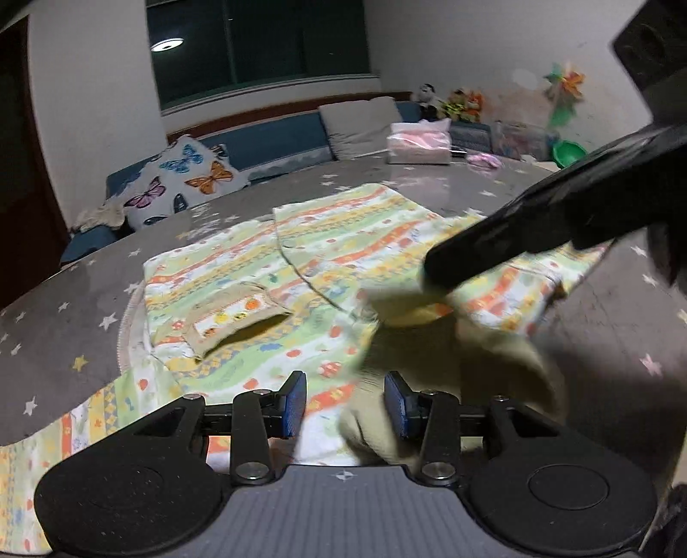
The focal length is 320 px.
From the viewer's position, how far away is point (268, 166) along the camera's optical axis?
176.7 centimetres

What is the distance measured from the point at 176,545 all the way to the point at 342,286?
8.98 inches

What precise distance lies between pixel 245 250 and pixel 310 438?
250mm

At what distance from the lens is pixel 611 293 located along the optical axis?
21.8 cm

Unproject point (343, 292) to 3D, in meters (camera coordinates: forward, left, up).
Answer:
(0.249, 0.002, 0.007)

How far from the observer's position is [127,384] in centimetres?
18.9

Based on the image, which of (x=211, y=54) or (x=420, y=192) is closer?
(x=420, y=192)

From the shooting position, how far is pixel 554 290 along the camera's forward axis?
8.58 inches

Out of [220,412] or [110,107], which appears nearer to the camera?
[220,412]

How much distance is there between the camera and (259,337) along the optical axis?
0.226m

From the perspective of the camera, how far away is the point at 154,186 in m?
1.253

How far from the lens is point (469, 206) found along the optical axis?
1.260ft

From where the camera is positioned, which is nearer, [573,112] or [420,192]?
[420,192]

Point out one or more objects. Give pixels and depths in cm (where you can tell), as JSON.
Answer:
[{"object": "beige chest pocket", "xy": [234, 320], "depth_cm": 24.6}, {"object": "butterfly cushion", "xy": [185, 180], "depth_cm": 131.2}, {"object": "pink tissue pack", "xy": [419, 144], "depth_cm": 54.8}, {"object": "grey starred table", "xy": [86, 301], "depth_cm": 30.7}, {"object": "lifted fabric", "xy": [451, 344]}]

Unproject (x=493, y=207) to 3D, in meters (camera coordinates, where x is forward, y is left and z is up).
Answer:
(0.378, -0.195, 0.125)

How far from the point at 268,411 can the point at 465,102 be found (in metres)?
2.583

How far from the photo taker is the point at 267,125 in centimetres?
167.7

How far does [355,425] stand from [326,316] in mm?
105
